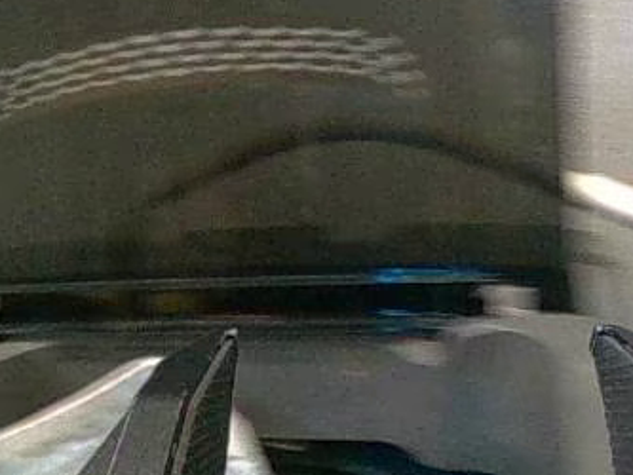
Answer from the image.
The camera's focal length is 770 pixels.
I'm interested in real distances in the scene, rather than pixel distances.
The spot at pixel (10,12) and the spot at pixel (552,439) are 35.6 cm apart.
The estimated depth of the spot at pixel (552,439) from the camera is 30.2 cm.
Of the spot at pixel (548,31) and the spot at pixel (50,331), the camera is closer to the spot at pixel (548,31).
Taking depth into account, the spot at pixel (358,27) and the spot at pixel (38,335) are 25.8 cm apart.
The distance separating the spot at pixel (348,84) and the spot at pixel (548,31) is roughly 9.9 cm.
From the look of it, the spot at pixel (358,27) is 37.9 cm from the camera.
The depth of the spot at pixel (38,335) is 45.7 cm.
